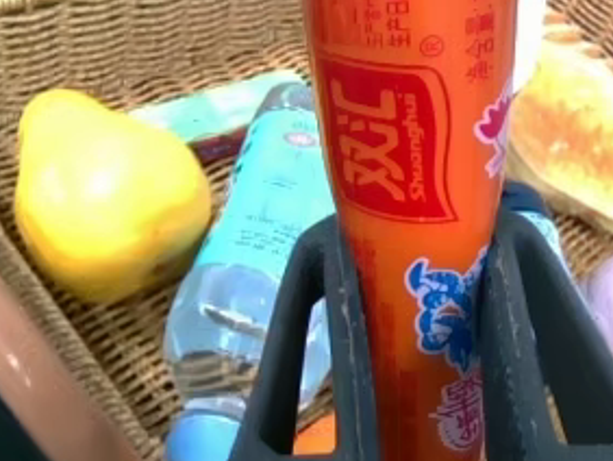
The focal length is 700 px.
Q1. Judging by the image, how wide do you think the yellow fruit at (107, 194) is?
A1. Close to 6.6 centimeters.

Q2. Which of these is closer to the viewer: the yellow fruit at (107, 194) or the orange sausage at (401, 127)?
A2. Pretty sure it's the orange sausage.

